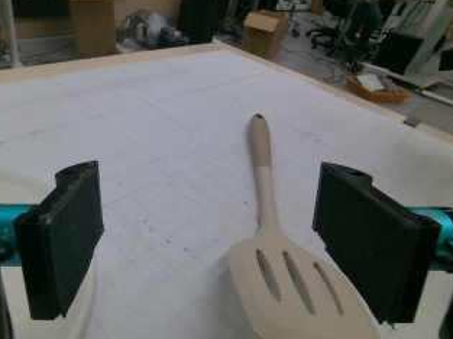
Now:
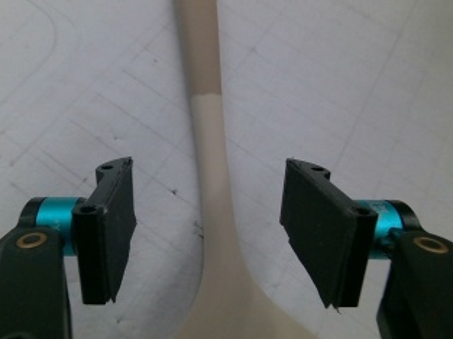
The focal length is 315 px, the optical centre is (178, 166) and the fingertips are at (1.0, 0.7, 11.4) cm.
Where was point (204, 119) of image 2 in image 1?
[262, 178]
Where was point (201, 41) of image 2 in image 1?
[262, 149]
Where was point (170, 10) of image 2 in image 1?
[245, 140]
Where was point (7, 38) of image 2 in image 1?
[169, 136]
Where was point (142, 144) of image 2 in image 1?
[230, 182]
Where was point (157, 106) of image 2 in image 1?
[238, 170]
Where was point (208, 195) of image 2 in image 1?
[263, 205]
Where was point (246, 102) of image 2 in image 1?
[284, 179]
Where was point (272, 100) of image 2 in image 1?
[299, 180]
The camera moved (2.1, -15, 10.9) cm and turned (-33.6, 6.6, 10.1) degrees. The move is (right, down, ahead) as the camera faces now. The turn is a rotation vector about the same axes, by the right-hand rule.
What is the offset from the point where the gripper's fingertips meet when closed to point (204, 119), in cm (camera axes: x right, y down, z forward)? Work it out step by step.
Same point in image 1: (262, 178)
Lens distortion: small
Without the rotation = (262, 178) rotated by (33.6, -6.6, -10.1) degrees = (217, -39)
Shift in y = -39 − 119 = -158 px
Pixels from centre = -39 − 166 = -205 px
Depth = (focal length × move down − pixels from centre × move ahead) ÷ shift = (315 × (-15) − (-205) × 10.9) ÷ (-158) = (-4725 − (-2234.5)) ÷ (-158) = -2490.5 ÷ (-158) = 15.8 cm
Right of the camera = (x − centre x) × depth ÷ focal length = (204 − 178) × 15.8 ÷ 315 = 1.3 cm
Down from the camera = (y − centre y) × depth ÷ focal length = (119 − 166) × 15.8 ÷ 315 = -2.4 cm
From the fingertips = (right, down, depth) − fingertips = (1.3, -2.4, 15.8) − (1.0, 0.7, 11.4) = (0.3, -3.1, 4.4) cm
Would closing now pinch that exact spot? no
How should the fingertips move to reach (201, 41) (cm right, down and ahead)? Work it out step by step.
Same point in image 1: (262, 149)
Lens distortion: small
Without the rotation = (262, 149) rotated by (33.6, -6.6, -10.1) degrees = (215, -81)
Shift in y = -81 − 41 = -122 px
Pixels from centre = -81 − 166 = -247 px
Depth = (focal length × move down − pixels from centre × move ahead) ÷ shift = (315 × (-15) − (-247) × 10.9) ÷ (-122) = (-4725 − (-2692.3)) ÷ (-122) = -2032.7 ÷ (-122) = 16.7 cm
Right of the camera = (x − centre x) × depth ÷ focal length = (201 − 178) × 16.7 ÷ 315 = 1.2 cm
Down from the camera = (y − centre y) × depth ÷ focal length = (41 − 166) × 16.7 ÷ 315 = -6.6 cm
From the fingertips = (right, down, depth) − fingertips = (1.2, -6.6, 16.7) − (1.0, 0.7, 11.4) = (0.2, -7.3, 5.3) cm
Would closing now pinch that exact spot? no
